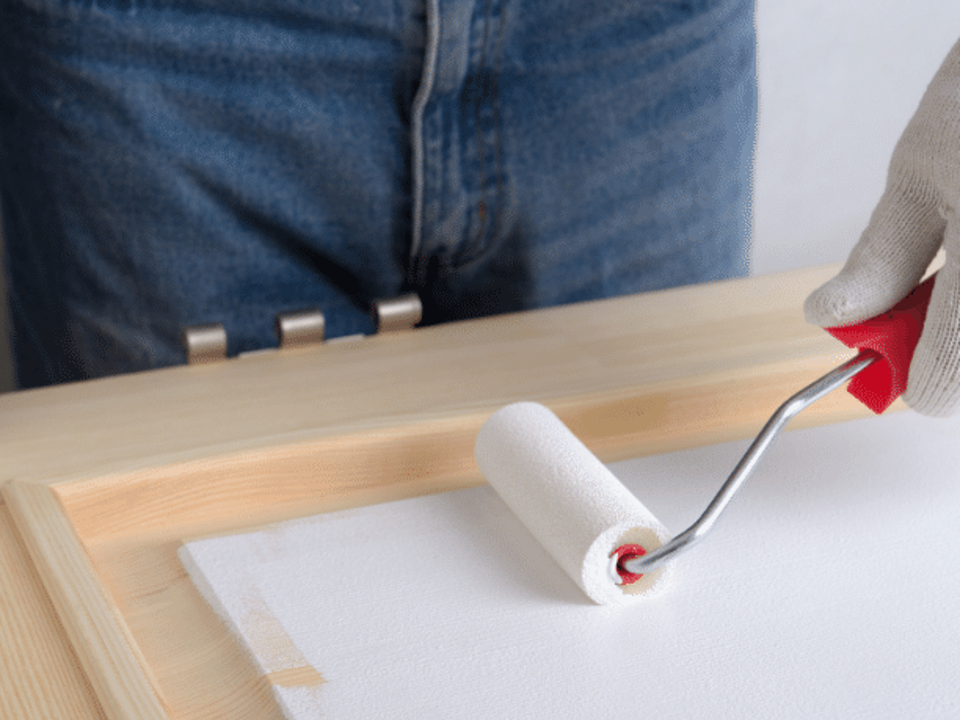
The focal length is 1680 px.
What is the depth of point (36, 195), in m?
0.973
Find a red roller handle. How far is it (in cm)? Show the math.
Location: (888, 347)
Endpoints: (863, 402), (932, 275)
Size in the image = √((932 − 863)² + (402 − 275)²) = 145 px
True size ≈ 6.4 cm
Distance = focal length × true size / size in the image = 1680 × 6.4 / 145 = 74.2 cm
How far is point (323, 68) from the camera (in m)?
0.911
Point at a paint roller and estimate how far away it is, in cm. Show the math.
Location: (614, 513)
Endpoints: (526, 526), (915, 347)
Size in the image = √((915 − 526)² + (526 − 347)²) = 428 px
True size ≈ 18.3 cm
Distance = focal length × true size / size in the image = 1680 × 18.3 / 428 = 71.8 cm
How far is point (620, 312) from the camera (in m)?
0.909
